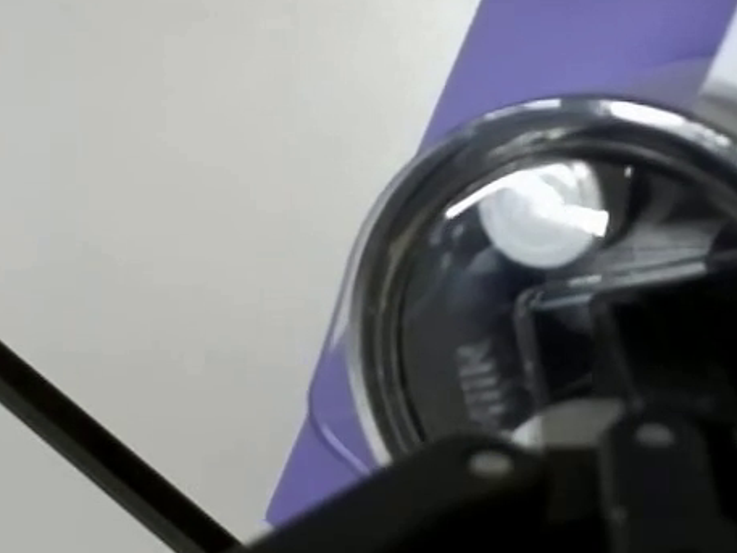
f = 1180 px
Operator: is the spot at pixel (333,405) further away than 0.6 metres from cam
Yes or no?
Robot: No
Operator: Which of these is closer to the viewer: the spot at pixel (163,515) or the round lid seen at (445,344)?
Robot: round lid seen at (445,344)
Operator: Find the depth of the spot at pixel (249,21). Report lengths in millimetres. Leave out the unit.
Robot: 318
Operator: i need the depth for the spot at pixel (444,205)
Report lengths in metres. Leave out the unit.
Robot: 0.191
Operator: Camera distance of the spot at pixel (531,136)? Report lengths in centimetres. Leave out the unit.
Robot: 18.1
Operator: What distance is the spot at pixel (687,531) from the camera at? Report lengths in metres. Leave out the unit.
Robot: 0.102
